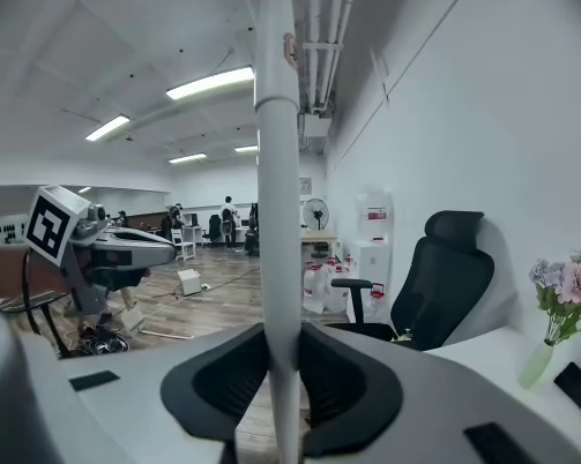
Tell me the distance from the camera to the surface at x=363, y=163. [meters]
2.10m
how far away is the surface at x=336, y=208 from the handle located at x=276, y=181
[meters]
4.10m
